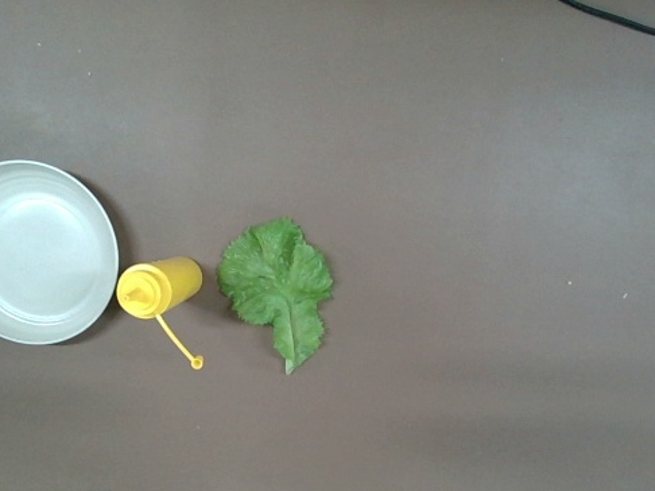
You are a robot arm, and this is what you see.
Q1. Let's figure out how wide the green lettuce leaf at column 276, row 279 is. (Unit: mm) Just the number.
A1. 141

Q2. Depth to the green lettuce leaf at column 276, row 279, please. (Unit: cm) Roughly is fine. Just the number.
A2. 57

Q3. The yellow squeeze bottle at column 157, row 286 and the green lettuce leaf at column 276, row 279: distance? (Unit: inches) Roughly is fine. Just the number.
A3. 6

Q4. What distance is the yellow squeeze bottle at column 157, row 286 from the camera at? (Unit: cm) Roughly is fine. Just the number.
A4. 44

